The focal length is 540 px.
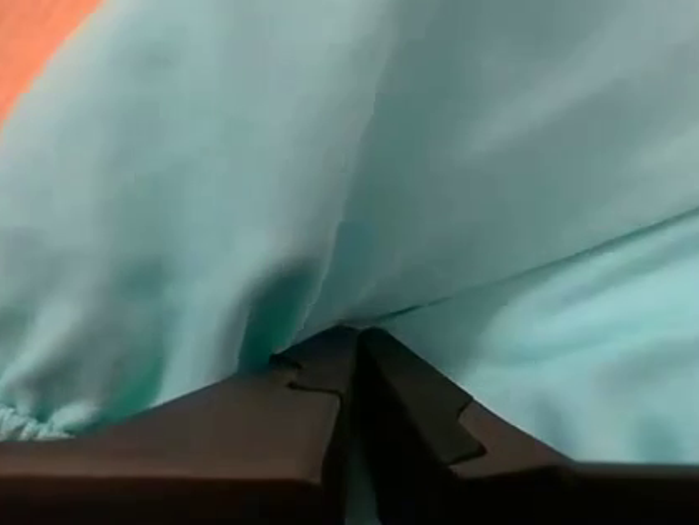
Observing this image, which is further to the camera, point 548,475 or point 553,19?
point 553,19

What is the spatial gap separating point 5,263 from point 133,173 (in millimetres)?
27

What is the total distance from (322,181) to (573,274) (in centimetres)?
5.5

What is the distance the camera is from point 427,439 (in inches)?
2.55

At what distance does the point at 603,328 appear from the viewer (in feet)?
0.36

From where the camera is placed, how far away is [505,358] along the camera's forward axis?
4.29 inches

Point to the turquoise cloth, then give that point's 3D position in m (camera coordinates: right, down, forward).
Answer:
(321, 299), at (-0.005, 0.007, 0.100)

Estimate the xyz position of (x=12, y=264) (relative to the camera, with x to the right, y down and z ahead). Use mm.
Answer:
(-58, 0, 86)

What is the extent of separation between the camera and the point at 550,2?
0.362ft

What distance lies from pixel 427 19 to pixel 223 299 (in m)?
0.07

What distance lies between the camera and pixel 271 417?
6.2 centimetres

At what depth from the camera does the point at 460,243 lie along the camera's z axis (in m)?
0.11

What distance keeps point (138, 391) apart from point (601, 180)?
0.323 feet

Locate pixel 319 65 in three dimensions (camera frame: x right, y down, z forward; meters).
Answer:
(-0.006, -0.036, 0.098)

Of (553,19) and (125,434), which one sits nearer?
(125,434)

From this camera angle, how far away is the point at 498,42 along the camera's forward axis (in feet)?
0.35

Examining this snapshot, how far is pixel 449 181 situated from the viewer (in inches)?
4.15
